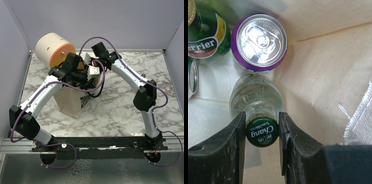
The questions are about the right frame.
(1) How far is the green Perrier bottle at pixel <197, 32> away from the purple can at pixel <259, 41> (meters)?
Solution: about 0.060 meters
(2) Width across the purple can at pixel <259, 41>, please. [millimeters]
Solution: about 61 millimeters
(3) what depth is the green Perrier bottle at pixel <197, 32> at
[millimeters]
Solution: about 143 millimeters
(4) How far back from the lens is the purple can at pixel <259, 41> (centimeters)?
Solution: about 17.6 centimeters
